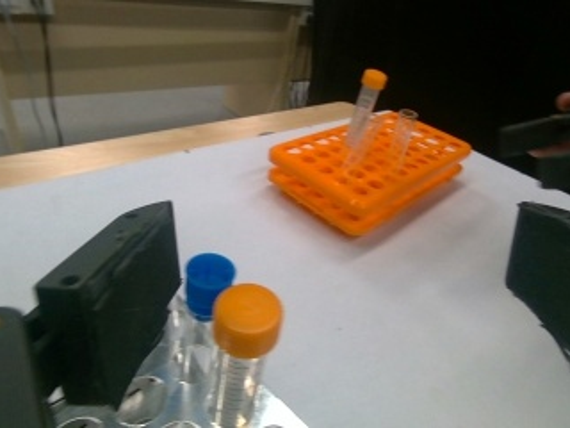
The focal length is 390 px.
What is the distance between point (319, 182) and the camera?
35.2cm

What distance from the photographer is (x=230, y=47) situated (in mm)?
1687

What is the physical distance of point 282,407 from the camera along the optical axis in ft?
0.492

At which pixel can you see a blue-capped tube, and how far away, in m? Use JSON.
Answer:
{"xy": [209, 279], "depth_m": 0.130}

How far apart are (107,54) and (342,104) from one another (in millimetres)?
1083

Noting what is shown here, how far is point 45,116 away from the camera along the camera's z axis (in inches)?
56.57

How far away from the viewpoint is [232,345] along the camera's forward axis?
113 mm

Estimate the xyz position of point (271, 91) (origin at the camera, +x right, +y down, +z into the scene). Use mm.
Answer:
(-66, -619, 1968)

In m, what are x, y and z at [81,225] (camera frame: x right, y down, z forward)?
(-0.170, 0.010, 0.330)

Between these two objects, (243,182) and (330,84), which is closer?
(243,182)

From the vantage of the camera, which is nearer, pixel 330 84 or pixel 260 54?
pixel 330 84

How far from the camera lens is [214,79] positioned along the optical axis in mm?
1735

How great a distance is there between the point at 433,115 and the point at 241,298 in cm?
131.1

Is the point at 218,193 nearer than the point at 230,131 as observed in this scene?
Yes

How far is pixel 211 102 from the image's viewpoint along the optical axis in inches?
93.28

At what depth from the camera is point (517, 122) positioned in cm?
105.6

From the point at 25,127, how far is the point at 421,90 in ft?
4.621

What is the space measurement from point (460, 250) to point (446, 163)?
0.352 ft

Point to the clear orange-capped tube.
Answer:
(244, 352)
